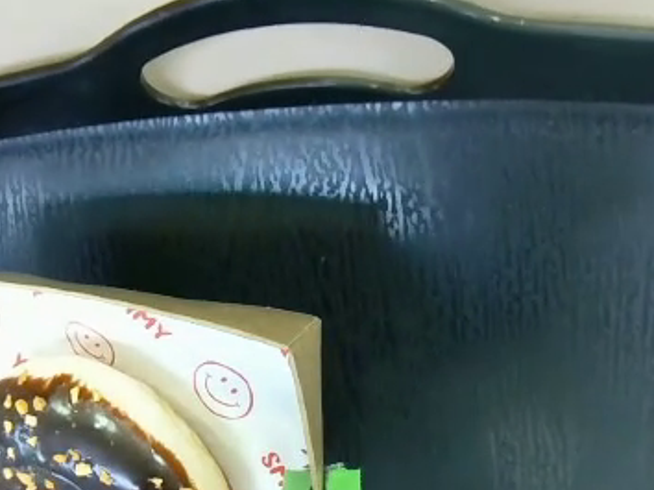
Which of the spot at pixel <542, 404> or the spot at pixel <581, 32> is the shorter distance from the camera?
The spot at pixel <581, 32> is in front.
The spot at pixel <431, 239> is how far from the camera?
Roughly 19.4 cm.
Check if the spot at pixel <584, 15> is closer to camera than the spot at pixel <185, 174>.
yep
